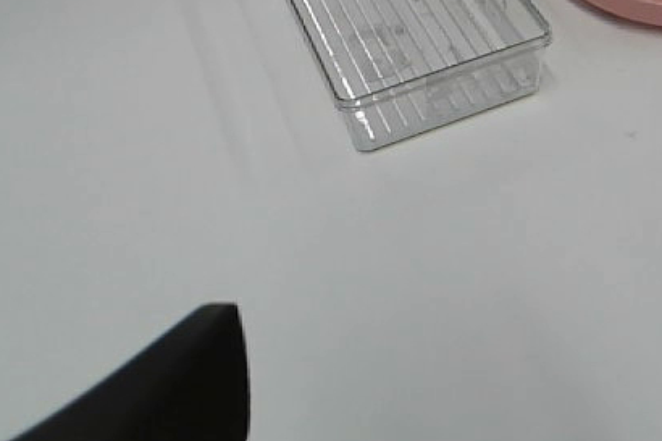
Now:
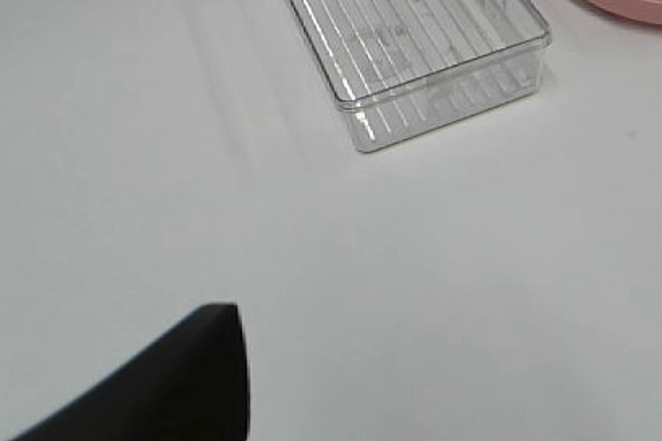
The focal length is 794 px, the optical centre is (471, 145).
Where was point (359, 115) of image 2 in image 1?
[358, 114]
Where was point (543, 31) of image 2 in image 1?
[543, 31]
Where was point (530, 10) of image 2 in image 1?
[531, 10]
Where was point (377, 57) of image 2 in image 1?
[376, 56]
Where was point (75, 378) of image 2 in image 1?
[72, 377]
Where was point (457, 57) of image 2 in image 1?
[457, 57]
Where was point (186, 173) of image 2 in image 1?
[185, 172]
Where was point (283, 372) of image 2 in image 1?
[281, 371]
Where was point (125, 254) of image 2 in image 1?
[123, 252]
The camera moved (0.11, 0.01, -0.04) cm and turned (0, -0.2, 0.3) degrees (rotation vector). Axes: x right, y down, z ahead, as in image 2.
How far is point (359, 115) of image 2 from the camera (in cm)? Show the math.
Match in image 1: (358, 114)
Lens distortion: small
Without the rotation = (358, 114) rotated by (0, 0.2, -0.3) degrees = (361, 115)
Parallax in x = 361 - 359 = 2 px, too small to triangulate
Depth by eye ≈ 44.9 cm
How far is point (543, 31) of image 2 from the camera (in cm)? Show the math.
Match in image 1: (543, 31)
Lens distortion: small
Without the rotation = (543, 31) rotated by (0, 0.2, -0.3) degrees = (545, 31)
Parallax in x = 545 - 543 = 2 px, too small to triangulate
Depth by eye ≈ 46.6 cm
